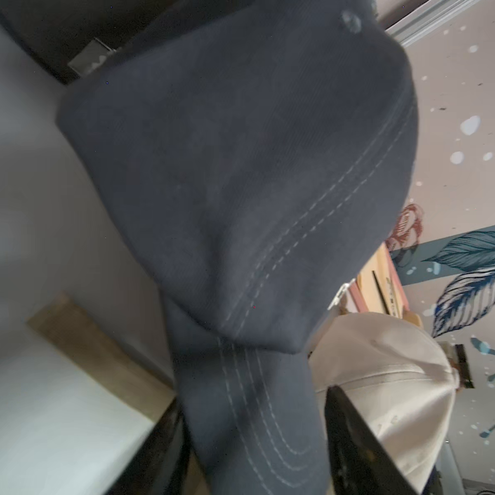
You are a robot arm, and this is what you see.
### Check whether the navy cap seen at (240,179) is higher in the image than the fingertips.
yes

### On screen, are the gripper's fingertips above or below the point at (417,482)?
above

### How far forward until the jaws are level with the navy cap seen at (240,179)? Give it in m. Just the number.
0.007

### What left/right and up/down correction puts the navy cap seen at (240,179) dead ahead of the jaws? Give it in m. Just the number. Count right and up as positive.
-0.004, 0.070

